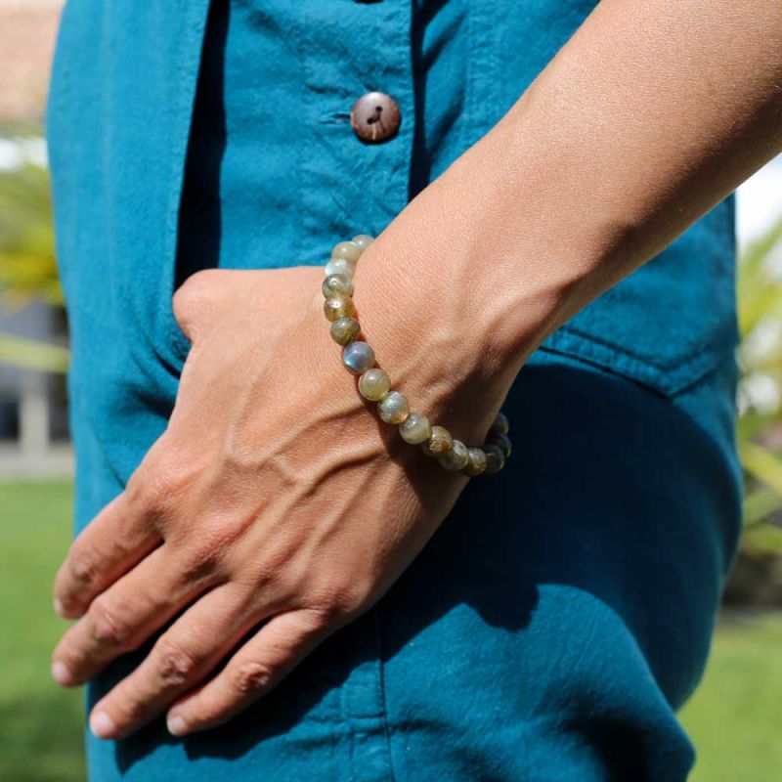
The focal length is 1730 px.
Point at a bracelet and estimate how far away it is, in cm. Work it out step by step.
Location: (381, 380)
Edge pixels: (326, 265), (473, 474)
Span in the image = √((473 - 326)² + (474 - 265)²) = 256 px
Physical span ≈ 6.4 cm
Depth = focal length × physical span / span in the image = 1730 × 6.4 / 256 = 43.2 cm
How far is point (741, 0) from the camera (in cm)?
41.0
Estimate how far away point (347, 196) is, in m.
0.47
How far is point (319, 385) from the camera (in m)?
0.44
